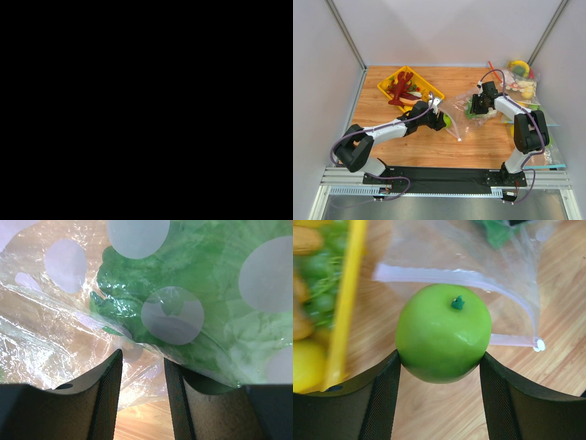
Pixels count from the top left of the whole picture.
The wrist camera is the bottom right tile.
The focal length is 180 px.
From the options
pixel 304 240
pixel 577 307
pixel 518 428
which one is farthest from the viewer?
pixel 577 307

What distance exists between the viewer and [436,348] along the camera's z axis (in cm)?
11.2

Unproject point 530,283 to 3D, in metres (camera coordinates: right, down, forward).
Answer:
(0.146, -0.080, 0.295)

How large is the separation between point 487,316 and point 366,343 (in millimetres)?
162

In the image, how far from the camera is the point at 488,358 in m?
0.120

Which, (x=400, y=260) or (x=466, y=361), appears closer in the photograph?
(x=466, y=361)

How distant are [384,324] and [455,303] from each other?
5.66 inches

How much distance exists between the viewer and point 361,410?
70 mm

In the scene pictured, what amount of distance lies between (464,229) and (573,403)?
0.287 meters

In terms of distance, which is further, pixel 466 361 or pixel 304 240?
pixel 304 240

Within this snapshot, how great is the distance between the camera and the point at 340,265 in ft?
0.583

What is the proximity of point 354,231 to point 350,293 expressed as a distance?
0.205 feet

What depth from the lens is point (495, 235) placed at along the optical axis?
0.903 feet

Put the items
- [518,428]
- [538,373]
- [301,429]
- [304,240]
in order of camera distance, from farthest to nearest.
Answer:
[538,373] → [304,240] → [518,428] → [301,429]

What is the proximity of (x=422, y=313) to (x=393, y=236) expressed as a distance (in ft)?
0.598

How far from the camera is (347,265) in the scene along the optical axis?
0.169 m

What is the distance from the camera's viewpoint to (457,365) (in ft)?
0.389

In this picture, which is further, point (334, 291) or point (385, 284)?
point (385, 284)

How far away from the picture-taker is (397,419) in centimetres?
22.7

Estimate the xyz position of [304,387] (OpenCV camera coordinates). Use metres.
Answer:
(-0.132, 0.054, 0.169)

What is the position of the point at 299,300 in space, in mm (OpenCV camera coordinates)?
(-129, -27, 159)

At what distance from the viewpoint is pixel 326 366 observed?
183 millimetres

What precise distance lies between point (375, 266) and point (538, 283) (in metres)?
0.259
